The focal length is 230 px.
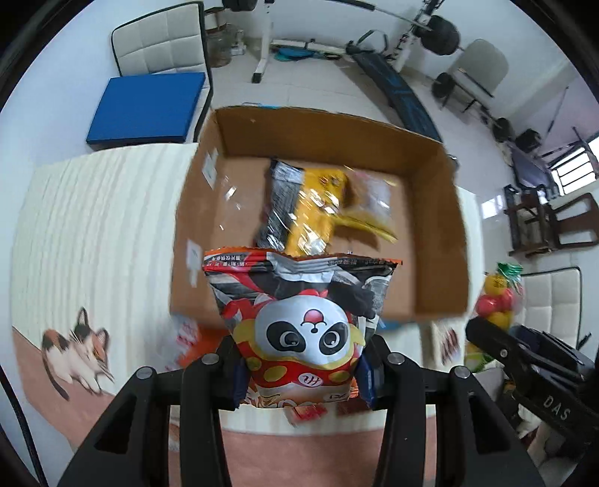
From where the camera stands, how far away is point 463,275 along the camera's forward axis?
241 mm

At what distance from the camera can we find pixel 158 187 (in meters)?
0.32

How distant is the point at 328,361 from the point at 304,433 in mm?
310

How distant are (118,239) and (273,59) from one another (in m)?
1.84

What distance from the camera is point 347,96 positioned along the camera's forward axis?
1316 mm

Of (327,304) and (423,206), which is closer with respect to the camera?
(327,304)

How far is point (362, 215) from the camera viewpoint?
28.1 cm

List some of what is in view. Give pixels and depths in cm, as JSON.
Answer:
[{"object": "panda snack bag", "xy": [300, 322], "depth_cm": 7.7}, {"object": "open cardboard box", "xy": [438, 240], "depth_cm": 29.6}]

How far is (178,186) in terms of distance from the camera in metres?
0.32

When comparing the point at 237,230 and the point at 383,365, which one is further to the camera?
the point at 237,230

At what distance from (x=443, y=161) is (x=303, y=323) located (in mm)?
329

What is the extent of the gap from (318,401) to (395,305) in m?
0.27

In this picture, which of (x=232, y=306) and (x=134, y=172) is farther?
(x=134, y=172)

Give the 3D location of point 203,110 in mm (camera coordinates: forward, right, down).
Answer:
(707, -375, -559)

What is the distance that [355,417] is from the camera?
0.29 m

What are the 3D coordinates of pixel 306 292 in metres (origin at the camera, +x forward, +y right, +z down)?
(0.079, 0.002, 0.013)

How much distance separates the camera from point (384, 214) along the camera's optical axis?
0.911ft

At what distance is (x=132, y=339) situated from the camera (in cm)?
27.4
